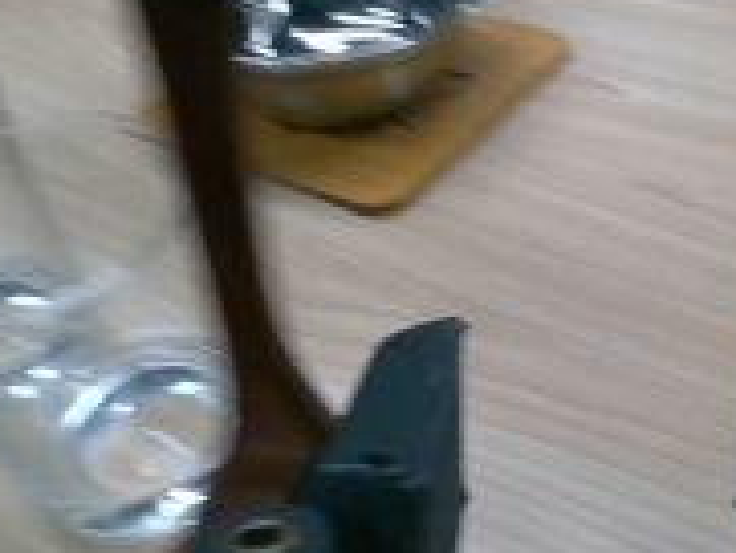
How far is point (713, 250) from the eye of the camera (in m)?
0.278

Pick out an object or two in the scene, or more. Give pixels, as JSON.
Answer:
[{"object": "spoon", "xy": [209, 107]}]

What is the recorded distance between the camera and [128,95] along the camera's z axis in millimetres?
415

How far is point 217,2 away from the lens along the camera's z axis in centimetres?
9.3

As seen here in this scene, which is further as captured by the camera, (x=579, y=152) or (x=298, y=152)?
(x=298, y=152)

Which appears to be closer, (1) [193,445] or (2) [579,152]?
(1) [193,445]

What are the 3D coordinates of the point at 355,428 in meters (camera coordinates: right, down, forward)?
(-0.001, 0.014, 0.080)

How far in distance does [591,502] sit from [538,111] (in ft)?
0.605

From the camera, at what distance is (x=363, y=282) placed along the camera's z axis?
297mm

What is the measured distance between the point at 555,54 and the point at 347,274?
15.0 centimetres

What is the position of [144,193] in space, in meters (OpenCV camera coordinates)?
(-0.074, -0.028, 0.323)

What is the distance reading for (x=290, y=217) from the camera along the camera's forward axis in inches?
12.97

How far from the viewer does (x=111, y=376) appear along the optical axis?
0.224 m

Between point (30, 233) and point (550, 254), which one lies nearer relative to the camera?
point (30, 233)

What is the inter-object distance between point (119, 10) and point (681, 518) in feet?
1.265

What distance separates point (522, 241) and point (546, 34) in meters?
0.137

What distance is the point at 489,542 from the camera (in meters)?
0.216

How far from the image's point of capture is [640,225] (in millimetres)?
293
